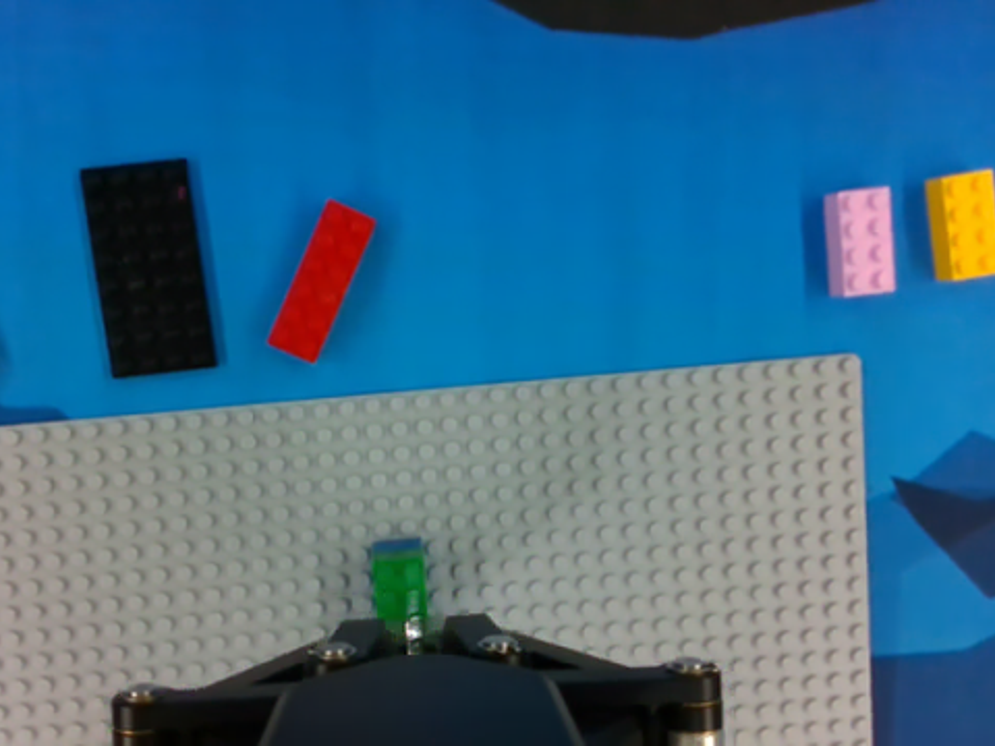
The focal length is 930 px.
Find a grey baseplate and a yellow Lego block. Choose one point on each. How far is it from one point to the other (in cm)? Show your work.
Grey baseplate: at (11, 568), depth ≈ 29.5 cm
Yellow Lego block: at (960, 197), depth ≈ 28.7 cm
Offset across the image ≈ 31.5 cm
Depth offset = 29.5 - 28.7 = 0.8 cm
Total distance = √(offset across the image² + depth offset²) = √(31.5² + 0.8²) = 31.5 cm
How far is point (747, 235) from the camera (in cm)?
29.4
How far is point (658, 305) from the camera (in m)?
0.295
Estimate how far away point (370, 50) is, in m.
0.283
